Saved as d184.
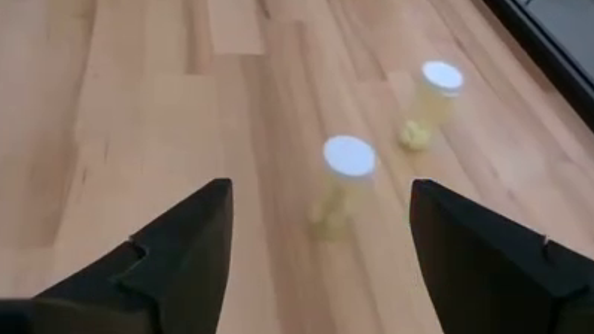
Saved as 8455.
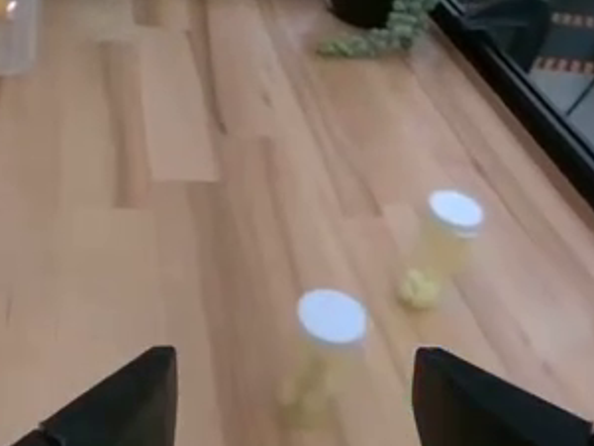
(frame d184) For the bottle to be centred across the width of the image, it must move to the left.
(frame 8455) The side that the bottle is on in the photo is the right.
